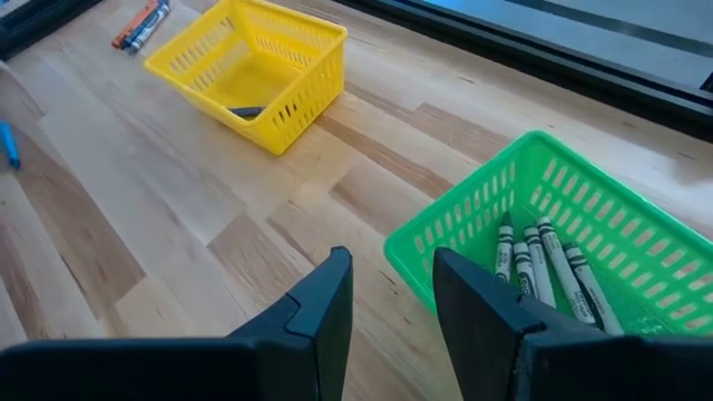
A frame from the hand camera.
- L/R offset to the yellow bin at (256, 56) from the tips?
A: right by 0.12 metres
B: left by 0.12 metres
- B
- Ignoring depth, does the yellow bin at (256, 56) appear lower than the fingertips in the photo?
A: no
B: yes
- A
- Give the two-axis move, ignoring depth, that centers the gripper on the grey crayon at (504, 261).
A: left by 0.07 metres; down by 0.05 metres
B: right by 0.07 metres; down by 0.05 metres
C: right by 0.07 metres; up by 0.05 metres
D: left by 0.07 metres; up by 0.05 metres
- B
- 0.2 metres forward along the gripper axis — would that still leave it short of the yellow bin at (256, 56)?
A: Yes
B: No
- A
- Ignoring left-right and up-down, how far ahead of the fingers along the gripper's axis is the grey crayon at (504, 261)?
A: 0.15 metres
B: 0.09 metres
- B
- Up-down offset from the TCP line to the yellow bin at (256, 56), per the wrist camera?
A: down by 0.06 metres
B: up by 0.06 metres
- B
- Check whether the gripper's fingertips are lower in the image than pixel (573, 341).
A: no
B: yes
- A
